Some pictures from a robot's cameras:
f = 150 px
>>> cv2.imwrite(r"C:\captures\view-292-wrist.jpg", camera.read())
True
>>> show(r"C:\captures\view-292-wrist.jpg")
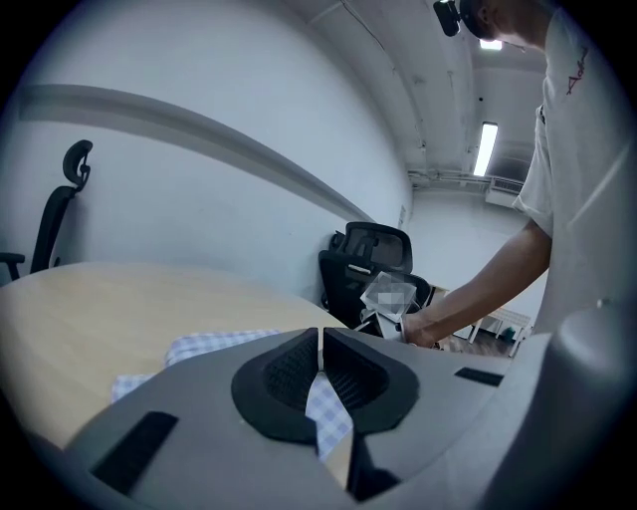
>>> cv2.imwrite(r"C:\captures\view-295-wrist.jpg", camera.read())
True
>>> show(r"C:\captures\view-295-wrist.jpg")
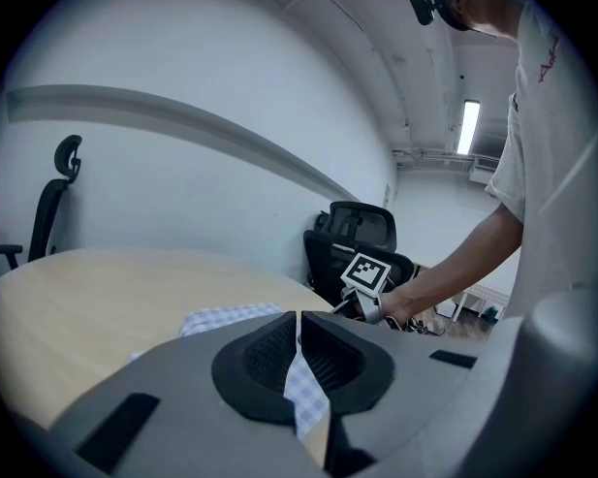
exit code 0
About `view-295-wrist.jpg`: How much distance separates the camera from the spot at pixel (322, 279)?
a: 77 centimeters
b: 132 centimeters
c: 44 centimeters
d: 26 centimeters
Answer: a: 77 centimeters
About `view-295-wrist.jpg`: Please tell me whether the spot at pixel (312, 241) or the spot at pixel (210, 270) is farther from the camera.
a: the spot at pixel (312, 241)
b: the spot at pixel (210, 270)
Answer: a: the spot at pixel (312, 241)
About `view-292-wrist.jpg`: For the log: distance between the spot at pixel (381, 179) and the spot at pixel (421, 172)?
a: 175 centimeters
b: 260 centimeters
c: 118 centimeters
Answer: a: 175 centimeters
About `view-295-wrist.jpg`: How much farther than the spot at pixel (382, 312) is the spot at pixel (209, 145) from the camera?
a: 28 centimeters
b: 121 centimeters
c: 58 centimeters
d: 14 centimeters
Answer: c: 58 centimeters
